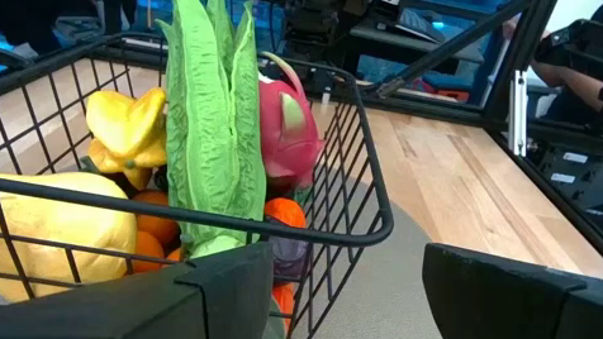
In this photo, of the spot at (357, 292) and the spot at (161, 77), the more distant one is the spot at (161, 77).
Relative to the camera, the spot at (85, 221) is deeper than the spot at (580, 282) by 171 mm.
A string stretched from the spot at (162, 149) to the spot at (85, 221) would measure 94 mm.
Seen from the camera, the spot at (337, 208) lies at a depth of 407 mm.
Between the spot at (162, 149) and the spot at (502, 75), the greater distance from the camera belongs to the spot at (502, 75).
